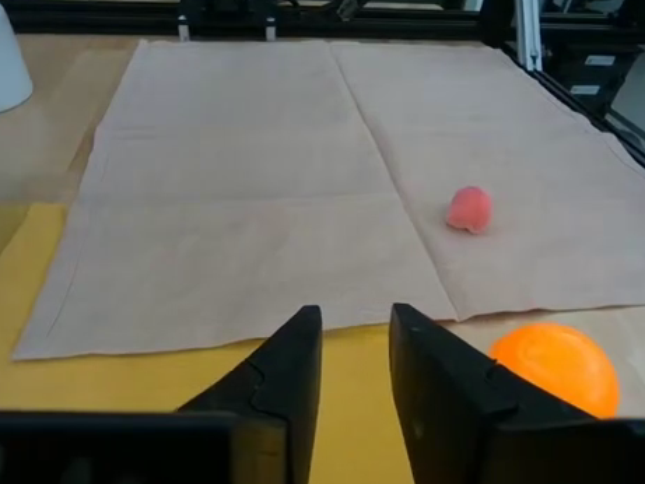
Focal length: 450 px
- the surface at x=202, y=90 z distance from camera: 17.7 in
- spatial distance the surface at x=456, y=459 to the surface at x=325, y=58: 21.0 in
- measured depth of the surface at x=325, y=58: 21.2 in
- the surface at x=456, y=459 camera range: 2.6 in
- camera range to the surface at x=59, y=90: 17.0 in
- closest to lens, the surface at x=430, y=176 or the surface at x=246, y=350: The surface at x=246, y=350
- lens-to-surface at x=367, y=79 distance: 19.7 in
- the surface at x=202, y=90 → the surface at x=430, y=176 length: 9.6 in
